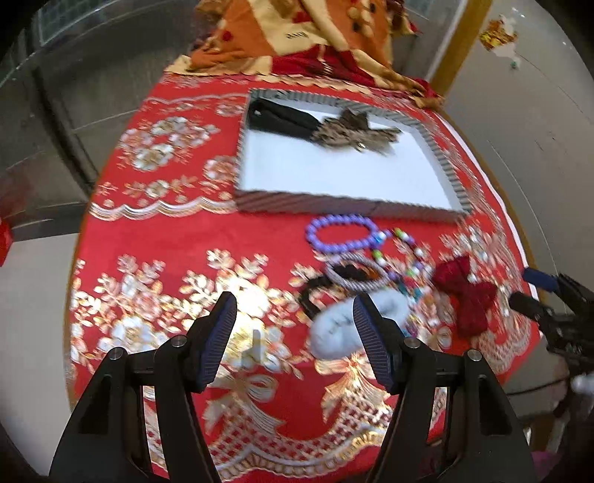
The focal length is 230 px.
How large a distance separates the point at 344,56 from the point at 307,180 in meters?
0.468

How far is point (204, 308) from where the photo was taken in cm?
18.9

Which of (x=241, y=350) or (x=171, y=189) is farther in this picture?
(x=171, y=189)

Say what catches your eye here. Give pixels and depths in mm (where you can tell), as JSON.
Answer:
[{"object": "braided bracelet", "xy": [356, 275]}, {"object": "dark red bow", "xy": [465, 293], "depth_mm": 224}, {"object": "black band", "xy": [281, 117]}, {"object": "striped tray", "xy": [334, 203], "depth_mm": 231}, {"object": "white fluffy scrunchie", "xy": [338, 323], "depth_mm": 166}, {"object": "leopard bow", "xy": [353, 132], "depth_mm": 310}]

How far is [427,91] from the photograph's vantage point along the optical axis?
0.509m

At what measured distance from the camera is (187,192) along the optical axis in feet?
0.795

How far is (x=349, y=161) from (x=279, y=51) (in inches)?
15.78

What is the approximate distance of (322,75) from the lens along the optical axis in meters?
0.447

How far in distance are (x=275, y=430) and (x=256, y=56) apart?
26.17 inches

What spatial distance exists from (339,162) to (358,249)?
133 mm

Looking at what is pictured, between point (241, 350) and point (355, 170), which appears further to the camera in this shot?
point (355, 170)

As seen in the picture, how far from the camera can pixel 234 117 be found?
1.055 ft

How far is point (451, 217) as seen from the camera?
267 mm

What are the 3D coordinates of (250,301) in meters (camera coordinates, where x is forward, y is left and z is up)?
(0.200, 0.039, -0.053)

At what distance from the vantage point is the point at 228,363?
0.172 m

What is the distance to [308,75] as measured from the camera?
0.434m

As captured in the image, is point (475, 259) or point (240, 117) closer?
point (475, 259)

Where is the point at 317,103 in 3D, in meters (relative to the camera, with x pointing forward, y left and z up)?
(0.341, -0.041, 0.241)
